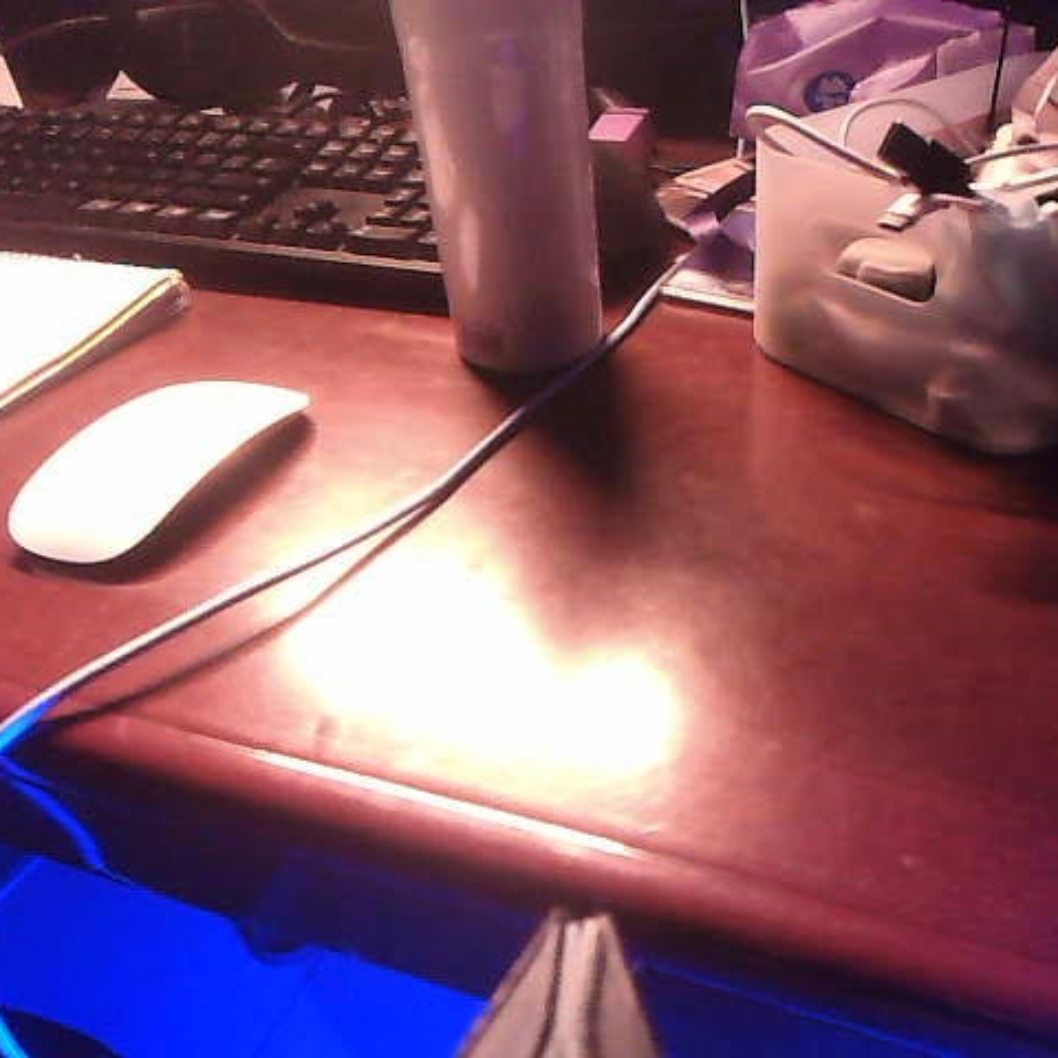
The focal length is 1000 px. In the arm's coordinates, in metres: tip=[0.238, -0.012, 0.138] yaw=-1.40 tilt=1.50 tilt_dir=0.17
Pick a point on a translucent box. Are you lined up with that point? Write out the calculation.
Translucent box: at (1012, 331)
Spot straight below the gripper: below the image
Offset right in the image ≈ 0.117 m
Offset up in the image ≈ 0.262 m
Image right, in the arm's axes = (cos(yaw), sin(yaw)) = (cos(-1.40), sin(-1.40)) = (0.170, -0.985)
Image up, in the arm's axes = (-sin(yaw), cos(yaw)) = (0.985, 0.170)
Move = offset right · image right + offset up · image up = 0.117 · (0.170, -0.985) + 0.262 · (0.985, 0.170) = (0.278, -0.071) m
Goal = tip + move = (0.238, -0.012) + (0.278, -0.071) = (0.516, -0.083) m
Distance to move = √(0.278² + (-0.071)²) = 0.287 m
Lined up (within 0.02 m)? 0.287 ≥ 0.02, so no
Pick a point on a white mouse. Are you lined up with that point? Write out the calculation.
White mouse: at (148, 463)
Spot straight below the gripper: below the image
Offset right in the image ≈ -0.185 m
Offset up in the image ≈ 0.251 m
Image right, in the arm's axes = (cos(yaw), sin(yaw)) = (cos(-1.40), sin(-1.40)) = (0.170, -0.985)
Image up, in the arm's axes = (-sin(yaw), cos(yaw)) = (0.985, 0.170)
Move = offset right · image right + offset up · image up = -0.185 · (0.170, -0.985) + 0.251 · (0.985, 0.170) = (0.216, 0.225) m
Goal = tip + move = (0.238, -0.012) + (0.216, 0.225) = (0.454, 0.213) m
Distance to move = √(0.216² + 0.225²) = 0.312 m
Lined up (within 0.02 m)? 0.312 ≥ 0.02, so no
